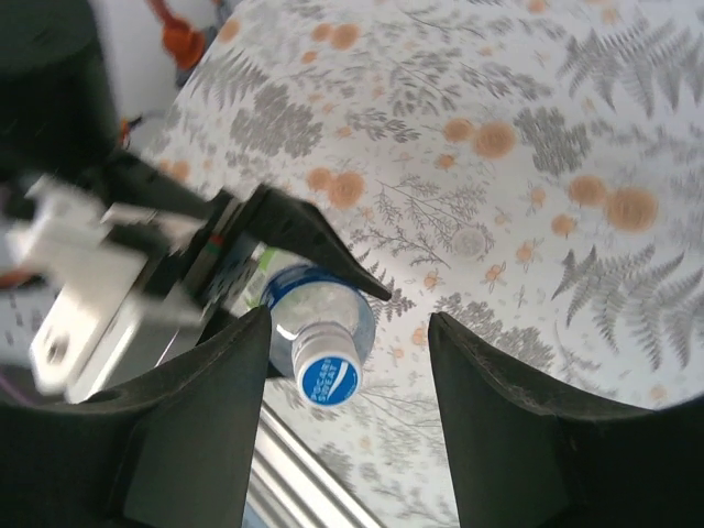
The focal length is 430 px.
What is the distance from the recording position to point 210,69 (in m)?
0.67

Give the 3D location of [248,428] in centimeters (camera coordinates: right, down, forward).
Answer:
(-2.9, 4.5, 11.7)

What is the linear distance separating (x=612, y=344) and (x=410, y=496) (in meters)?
0.23

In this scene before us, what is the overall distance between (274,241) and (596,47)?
1.410 feet

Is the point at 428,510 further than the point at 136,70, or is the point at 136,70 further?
the point at 136,70

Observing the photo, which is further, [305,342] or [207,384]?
[305,342]

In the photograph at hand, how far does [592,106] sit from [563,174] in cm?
7.5

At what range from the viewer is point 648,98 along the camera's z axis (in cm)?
40.4

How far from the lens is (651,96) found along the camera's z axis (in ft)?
1.32

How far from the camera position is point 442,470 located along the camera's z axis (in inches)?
15.73

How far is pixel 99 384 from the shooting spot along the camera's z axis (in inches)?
4.95

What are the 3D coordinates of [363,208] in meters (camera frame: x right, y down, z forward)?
(0.011, -0.062, 0.500)

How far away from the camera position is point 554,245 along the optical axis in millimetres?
407

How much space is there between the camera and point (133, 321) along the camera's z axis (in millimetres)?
123

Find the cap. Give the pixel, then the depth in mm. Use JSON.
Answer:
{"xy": [328, 377], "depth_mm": 188}

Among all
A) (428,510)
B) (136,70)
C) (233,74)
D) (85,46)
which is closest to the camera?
(85,46)

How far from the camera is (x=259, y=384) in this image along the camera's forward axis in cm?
13.1

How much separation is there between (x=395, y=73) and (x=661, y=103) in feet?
0.92
